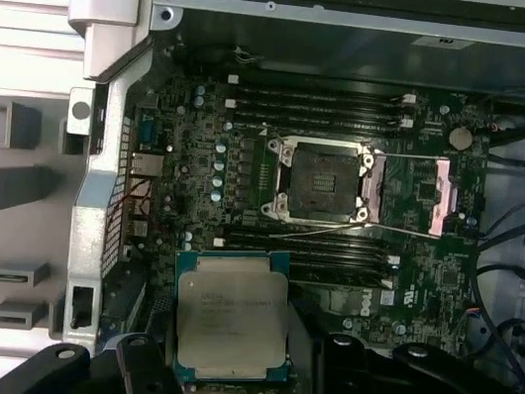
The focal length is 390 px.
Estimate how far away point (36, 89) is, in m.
0.356
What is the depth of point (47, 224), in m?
0.352
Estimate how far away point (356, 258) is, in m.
0.339
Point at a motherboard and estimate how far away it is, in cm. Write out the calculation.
Pixel: (356, 178)
Edge pixels: (132, 188), (477, 226)
Size in the image = sqrt((477 - 132)^2 + (226 - 188)^2) = 347 px
True size: about 30.2 cm
Depth = focal length * true size / size in the image = 390 * 30.2 / 347 = 33.9 cm
